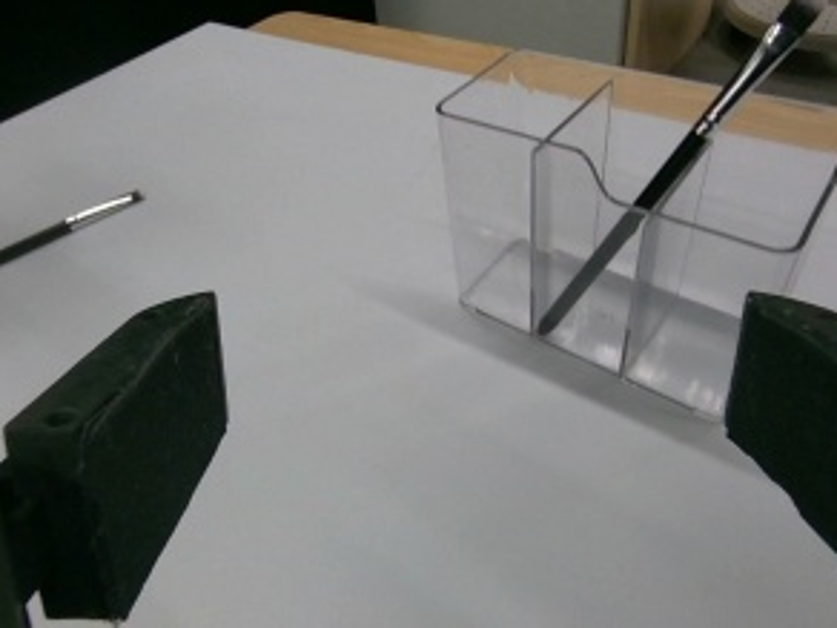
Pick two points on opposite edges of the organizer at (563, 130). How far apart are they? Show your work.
True size: about 12.5 cm
Edges: (439, 111), (795, 272)
Apparent size = sqrt((795 - 439)^2 + (272 - 111)^2) = 391 px
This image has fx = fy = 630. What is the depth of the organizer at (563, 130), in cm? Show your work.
Distance from the camera = focal length * true size / apparent size = 630 * 12.5 / 391 = 20.1 cm
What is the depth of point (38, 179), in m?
0.438
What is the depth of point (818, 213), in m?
0.185
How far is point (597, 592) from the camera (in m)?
0.196
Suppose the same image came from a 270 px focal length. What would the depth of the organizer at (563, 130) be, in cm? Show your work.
Distance from the camera = focal length * true size / apparent size = 270 * 12.5 / 391 = 8.6 cm
